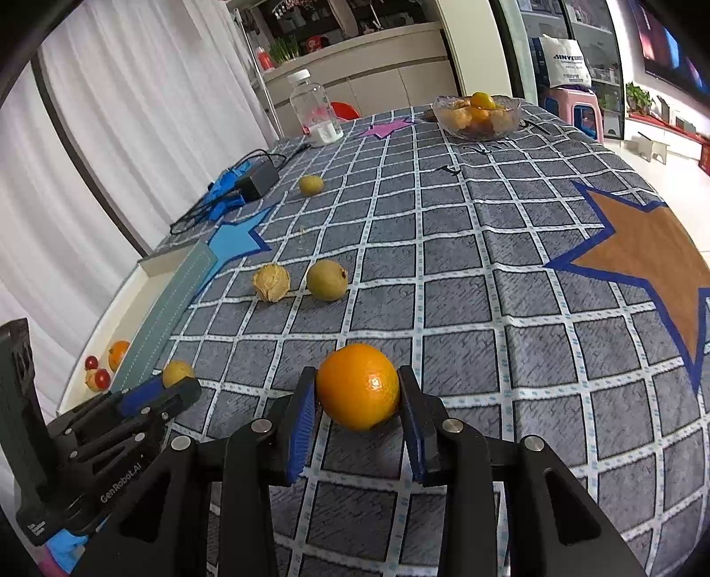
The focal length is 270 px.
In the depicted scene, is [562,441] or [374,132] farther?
[374,132]

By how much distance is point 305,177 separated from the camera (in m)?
0.294

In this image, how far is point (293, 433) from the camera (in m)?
0.076

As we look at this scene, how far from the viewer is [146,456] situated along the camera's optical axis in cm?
8.6

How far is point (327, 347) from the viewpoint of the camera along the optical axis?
0.157m

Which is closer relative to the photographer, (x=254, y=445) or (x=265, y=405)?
(x=254, y=445)

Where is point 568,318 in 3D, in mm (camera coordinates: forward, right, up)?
(114, 112, -8)

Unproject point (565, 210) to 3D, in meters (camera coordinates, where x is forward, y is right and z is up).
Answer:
(0.161, 0.164, 0.073)

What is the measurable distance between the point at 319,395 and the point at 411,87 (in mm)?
1614

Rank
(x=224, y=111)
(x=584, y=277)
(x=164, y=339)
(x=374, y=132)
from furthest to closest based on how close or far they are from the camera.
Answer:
(x=224, y=111) > (x=374, y=132) > (x=164, y=339) > (x=584, y=277)

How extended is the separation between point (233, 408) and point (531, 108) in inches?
23.52

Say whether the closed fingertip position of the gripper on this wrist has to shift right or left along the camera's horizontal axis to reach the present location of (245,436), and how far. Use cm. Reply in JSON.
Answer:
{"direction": "left", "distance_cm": 3.6}

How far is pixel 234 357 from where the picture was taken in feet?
0.580

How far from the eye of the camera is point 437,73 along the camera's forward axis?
103.6cm

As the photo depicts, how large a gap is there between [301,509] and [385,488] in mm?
42

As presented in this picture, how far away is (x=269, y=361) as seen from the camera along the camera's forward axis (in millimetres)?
164

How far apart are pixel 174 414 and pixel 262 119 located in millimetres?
1717

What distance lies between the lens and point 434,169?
256 mm

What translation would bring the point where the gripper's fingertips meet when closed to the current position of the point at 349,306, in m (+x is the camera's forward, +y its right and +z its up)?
(0.042, -0.006, 0.035)

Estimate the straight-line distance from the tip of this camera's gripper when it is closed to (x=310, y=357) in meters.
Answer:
0.040

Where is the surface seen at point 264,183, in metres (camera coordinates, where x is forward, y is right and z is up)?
(0.375, -0.144, 0.184)

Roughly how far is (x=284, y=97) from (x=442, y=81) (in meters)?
0.899

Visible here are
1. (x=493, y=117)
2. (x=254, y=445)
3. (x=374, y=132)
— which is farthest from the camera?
(x=374, y=132)

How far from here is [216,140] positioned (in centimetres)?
105.8

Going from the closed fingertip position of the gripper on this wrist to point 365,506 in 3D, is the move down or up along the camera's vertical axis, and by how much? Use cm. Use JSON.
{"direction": "down", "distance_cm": 5.1}

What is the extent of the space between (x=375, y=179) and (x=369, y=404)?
25.1 cm

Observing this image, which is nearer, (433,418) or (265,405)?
(433,418)
